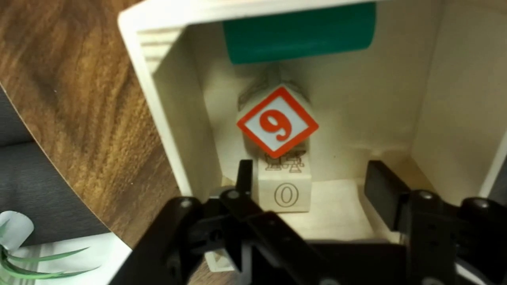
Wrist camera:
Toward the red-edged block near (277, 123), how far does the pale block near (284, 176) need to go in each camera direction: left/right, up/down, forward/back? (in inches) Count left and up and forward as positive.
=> [0.2, 1.1, -0.8]
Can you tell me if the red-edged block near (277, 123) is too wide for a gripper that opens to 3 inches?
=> No
